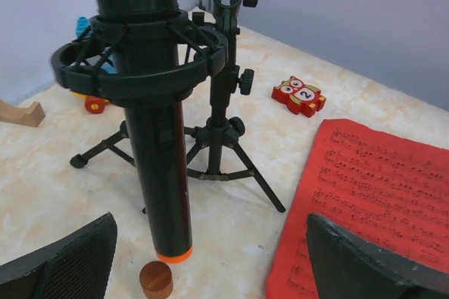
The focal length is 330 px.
Operator: If the black microphone were pushed straight away from the wooden arch, which way would it move from the camera's view, right or left?
Robot: right
Operator: With col = 1 - int(2 * x / width), which index would the red owl toy get, column 1 or column 0?
Robot: column 0
Operator: Between the red owl toy and the image centre, which has the smaller pixel x-coordinate, the centre or the object?
Robot: the centre
Operator: In top-left-origin pixel coordinates, is the y of the black microphone minus the y of the brown wooden cylinder at (x=156, y=280) positive or negative?
Robot: negative
Operator: If the photo is cropped starting at the lower edge, would the black microphone be removed before the brown wooden cylinder at (x=156, y=280)?
Robot: no
Operator: If the gripper always grabs whichever remaining object is closest to the camera, would it grab the red owl toy later than the black microphone?
Robot: yes
